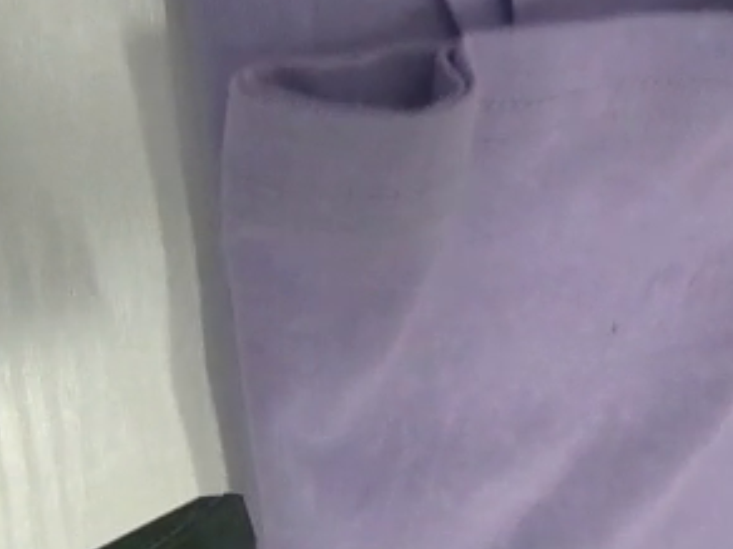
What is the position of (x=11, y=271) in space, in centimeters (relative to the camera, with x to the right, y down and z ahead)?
(-5.1, 0.0, 17.3)

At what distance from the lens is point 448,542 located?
0.23m

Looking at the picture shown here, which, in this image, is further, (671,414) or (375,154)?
(671,414)

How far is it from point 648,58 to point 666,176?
27 mm

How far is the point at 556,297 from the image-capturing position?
0.23 meters

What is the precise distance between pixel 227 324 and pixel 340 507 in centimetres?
4.8

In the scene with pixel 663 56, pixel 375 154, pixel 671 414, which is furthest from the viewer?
pixel 671 414

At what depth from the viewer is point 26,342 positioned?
178 mm

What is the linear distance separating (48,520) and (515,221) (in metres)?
0.10

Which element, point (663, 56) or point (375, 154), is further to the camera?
point (663, 56)

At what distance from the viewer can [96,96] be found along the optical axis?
170 mm

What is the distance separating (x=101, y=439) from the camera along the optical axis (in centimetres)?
18.9

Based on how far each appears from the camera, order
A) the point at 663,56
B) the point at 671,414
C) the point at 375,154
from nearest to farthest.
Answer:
the point at 375,154, the point at 663,56, the point at 671,414

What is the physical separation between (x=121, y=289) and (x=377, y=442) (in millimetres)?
61

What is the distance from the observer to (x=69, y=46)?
166 millimetres

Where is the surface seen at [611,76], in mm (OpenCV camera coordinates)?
(48, -39, 212)

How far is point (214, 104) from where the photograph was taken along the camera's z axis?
179 millimetres

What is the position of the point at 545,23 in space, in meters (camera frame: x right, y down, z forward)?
(0.033, -0.046, 0.201)

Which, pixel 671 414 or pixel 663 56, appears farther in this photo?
pixel 671 414

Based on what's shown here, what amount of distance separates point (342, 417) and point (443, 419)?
0.02 m

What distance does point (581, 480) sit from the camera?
24.8cm

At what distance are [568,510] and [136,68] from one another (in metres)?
0.14

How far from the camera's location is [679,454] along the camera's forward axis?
0.26 metres
